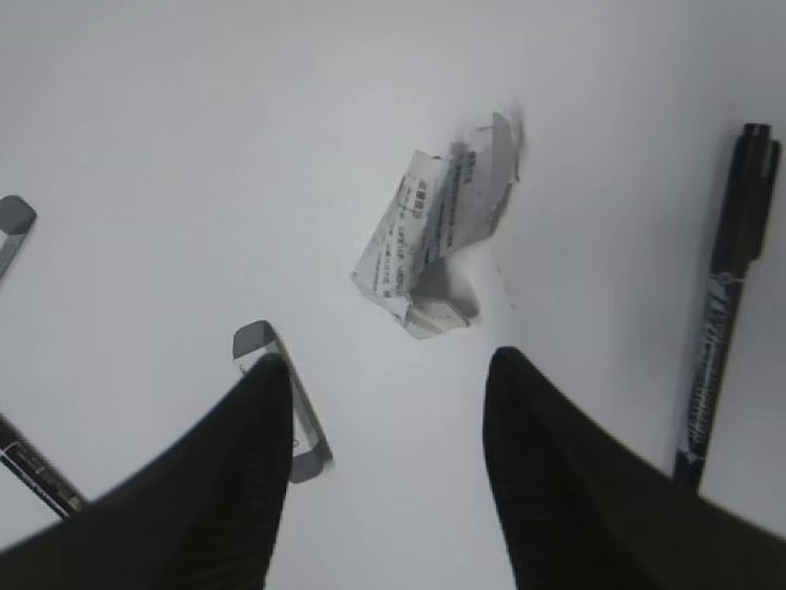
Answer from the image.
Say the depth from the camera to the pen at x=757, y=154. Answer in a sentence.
The distance between the lens and the pen at x=757, y=154 is 18.5 centimetres.
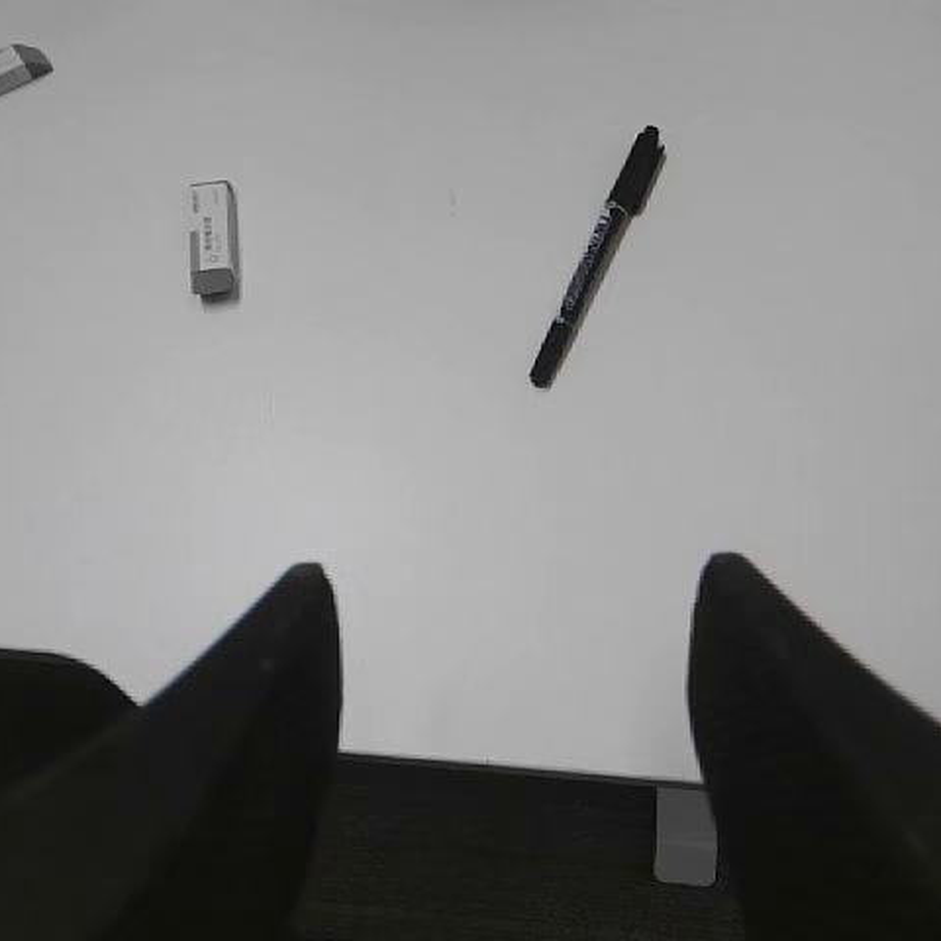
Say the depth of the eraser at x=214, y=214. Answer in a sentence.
The distance between the lens and the eraser at x=214, y=214 is 39.5 centimetres.
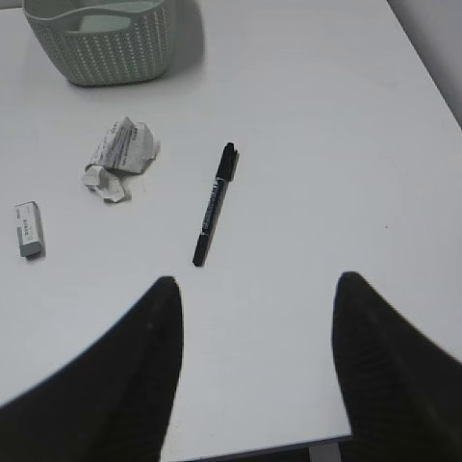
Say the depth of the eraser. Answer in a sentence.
The distance between the lens and the eraser is 40.4 centimetres.
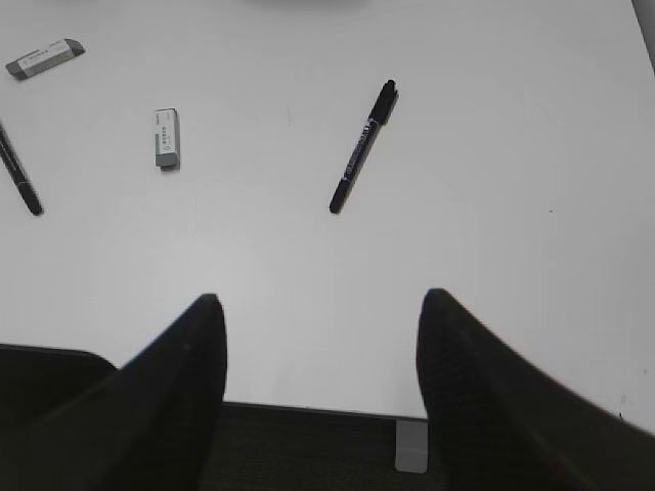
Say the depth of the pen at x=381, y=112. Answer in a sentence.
The distance between the lens and the pen at x=381, y=112 is 41.2 centimetres.
